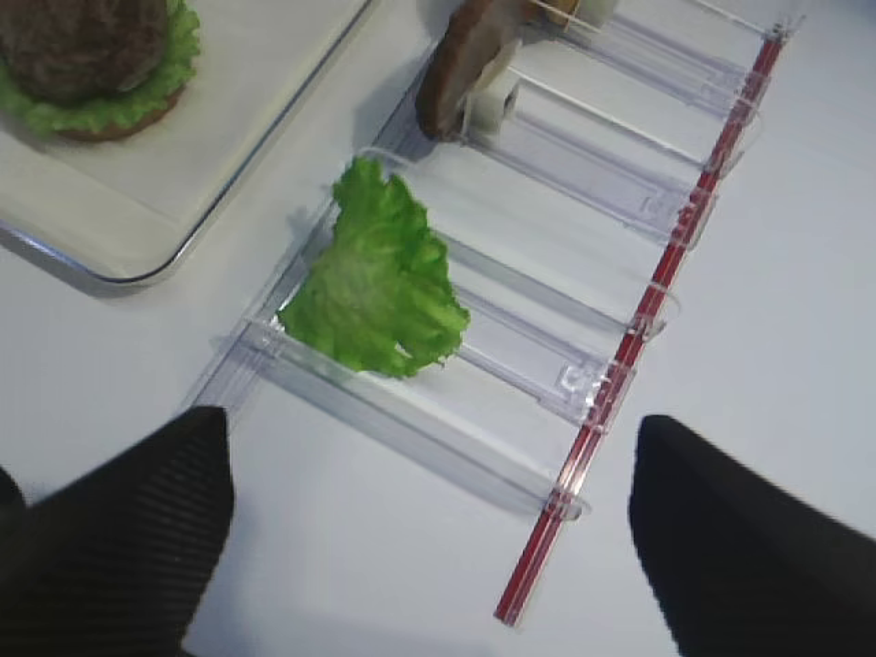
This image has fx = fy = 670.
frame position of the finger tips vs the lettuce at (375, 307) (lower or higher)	Lower
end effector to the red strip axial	15 centimeters
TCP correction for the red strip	Right by 5 centimeters, down by 15 centimeters
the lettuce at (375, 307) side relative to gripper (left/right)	Left
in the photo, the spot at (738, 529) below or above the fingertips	Below
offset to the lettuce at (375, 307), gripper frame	Left by 3 centimeters, down by 4 centimeters, forward by 18 centimeters
